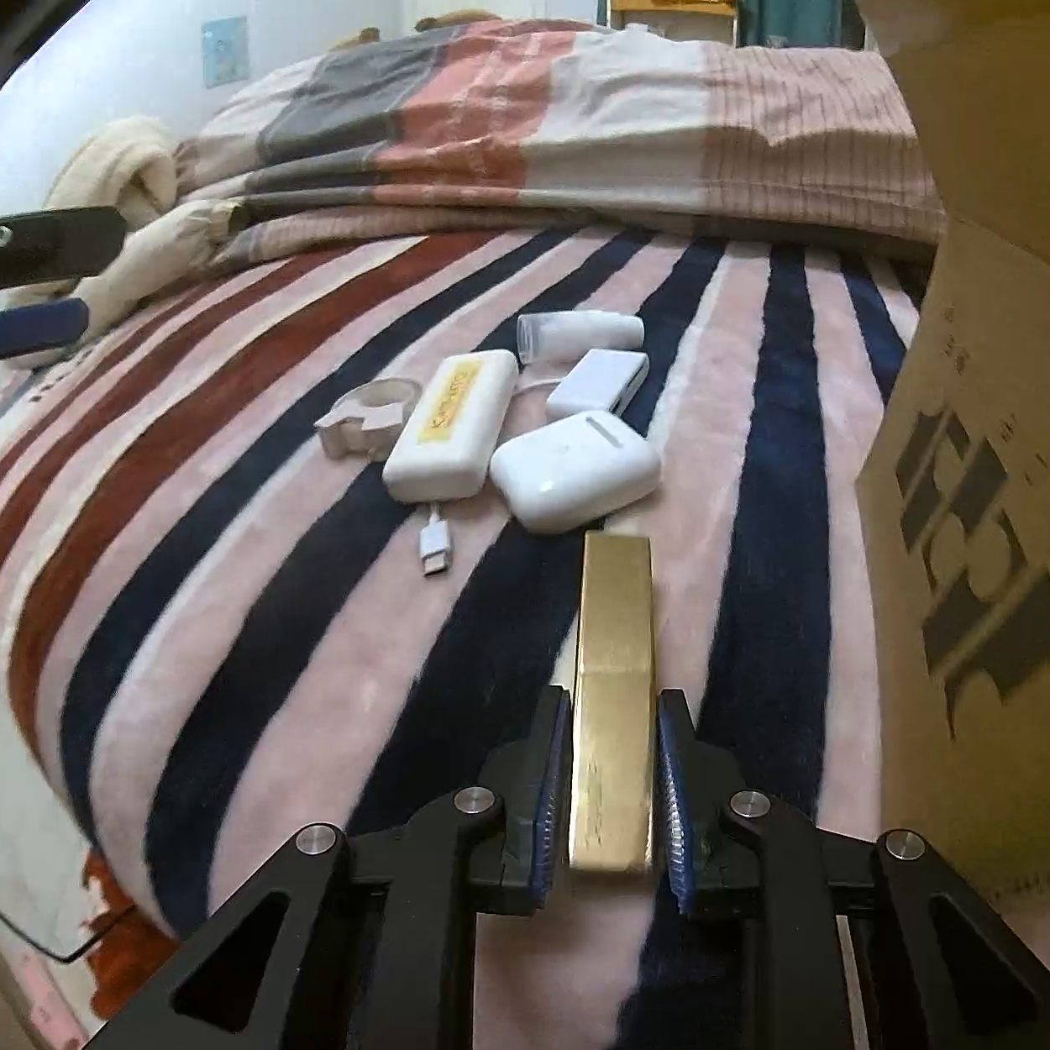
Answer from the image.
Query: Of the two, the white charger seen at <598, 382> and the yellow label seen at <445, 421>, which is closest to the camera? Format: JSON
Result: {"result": "yellow label"}
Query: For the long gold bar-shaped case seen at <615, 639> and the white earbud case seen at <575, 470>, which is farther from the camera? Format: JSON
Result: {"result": "white earbud case"}
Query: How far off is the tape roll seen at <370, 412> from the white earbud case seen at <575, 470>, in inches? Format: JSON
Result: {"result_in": 3.5}
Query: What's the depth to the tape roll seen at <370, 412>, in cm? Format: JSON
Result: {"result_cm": 17.9}
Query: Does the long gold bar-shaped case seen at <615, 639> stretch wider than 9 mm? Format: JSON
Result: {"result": true}
